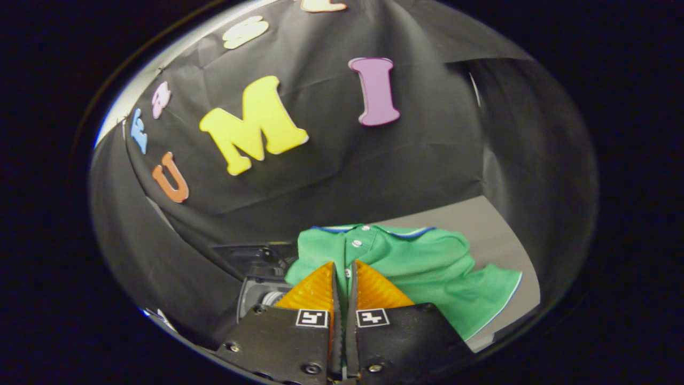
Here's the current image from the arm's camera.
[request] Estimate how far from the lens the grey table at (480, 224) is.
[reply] Close to 23.8 centimetres.
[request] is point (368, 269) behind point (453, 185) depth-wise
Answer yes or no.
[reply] No.
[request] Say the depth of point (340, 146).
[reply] I'd estimate 57.3 centimetres.
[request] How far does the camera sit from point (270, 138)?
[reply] 52.2 centimetres.
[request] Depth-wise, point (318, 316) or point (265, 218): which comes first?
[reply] It's point (318, 316).
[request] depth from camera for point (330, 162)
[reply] It's about 60.8 centimetres away.
